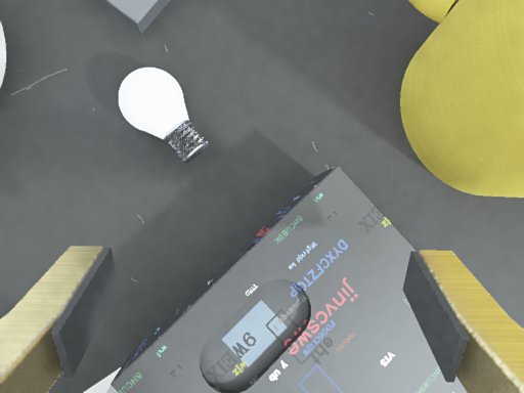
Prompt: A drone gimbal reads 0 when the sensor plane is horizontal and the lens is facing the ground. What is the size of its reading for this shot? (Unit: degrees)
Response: 10°

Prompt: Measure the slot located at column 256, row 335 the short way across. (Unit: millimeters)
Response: 21 millimeters

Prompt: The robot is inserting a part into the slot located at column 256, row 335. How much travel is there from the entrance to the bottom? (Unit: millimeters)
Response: 4 millimeters

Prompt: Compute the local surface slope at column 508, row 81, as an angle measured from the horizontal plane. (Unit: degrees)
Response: 86°

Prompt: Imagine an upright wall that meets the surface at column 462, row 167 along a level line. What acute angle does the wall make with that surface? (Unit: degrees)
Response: 6°

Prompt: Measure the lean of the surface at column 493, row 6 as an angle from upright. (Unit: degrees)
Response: 5°

